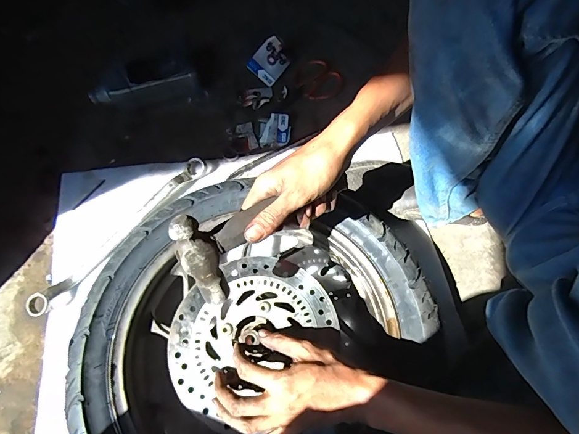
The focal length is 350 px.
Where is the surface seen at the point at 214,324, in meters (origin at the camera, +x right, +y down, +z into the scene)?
(-0.096, 0.139, 0.456)

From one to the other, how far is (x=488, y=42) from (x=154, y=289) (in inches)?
19.36

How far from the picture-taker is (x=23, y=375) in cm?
54.2

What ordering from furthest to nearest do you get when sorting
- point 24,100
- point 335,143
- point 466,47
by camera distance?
point 24,100, point 335,143, point 466,47

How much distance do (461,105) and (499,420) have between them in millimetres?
282

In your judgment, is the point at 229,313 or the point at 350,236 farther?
the point at 350,236

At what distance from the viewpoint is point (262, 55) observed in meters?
0.74

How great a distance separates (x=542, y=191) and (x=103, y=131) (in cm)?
77.4

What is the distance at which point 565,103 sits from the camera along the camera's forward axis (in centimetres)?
27.9

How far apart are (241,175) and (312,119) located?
18.6 centimetres

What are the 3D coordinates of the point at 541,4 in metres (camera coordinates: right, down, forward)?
(0.148, -0.125, 0.199)

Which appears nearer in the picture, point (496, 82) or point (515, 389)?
point (496, 82)

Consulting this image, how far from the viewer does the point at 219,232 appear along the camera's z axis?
351 millimetres

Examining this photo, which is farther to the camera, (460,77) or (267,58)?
(267,58)

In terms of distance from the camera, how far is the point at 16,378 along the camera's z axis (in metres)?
0.54

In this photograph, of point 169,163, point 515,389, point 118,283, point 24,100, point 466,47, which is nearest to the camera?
point 466,47

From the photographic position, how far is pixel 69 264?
1.962 ft

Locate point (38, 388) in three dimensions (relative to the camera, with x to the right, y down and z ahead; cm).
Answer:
(-36.9, 25.3, 53.3)

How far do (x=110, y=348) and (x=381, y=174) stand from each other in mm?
485

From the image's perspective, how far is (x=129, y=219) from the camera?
62.0 cm

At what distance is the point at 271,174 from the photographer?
368 mm

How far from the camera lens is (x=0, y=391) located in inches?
20.90
